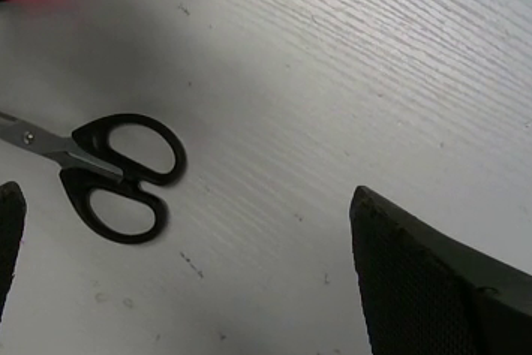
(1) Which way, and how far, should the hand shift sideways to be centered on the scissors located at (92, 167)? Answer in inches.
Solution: 2.1 inches to the left.
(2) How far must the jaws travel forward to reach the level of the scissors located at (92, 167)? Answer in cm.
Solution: 9.4 centimetres.
